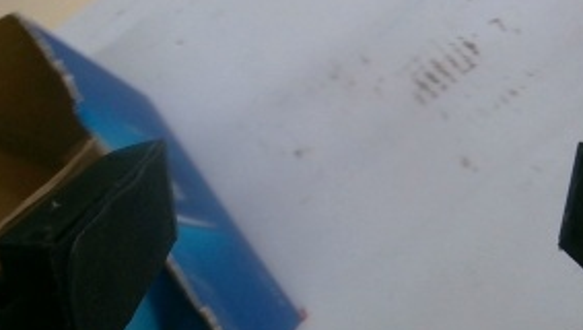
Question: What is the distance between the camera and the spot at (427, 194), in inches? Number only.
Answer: 14.7

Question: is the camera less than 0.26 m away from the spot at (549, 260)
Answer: no

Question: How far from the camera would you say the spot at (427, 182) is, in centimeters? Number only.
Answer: 37.6

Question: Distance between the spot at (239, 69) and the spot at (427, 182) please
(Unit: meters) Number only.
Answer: 0.196

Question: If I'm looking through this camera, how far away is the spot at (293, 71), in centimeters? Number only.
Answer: 40.3

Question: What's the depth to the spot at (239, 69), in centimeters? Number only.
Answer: 41.1

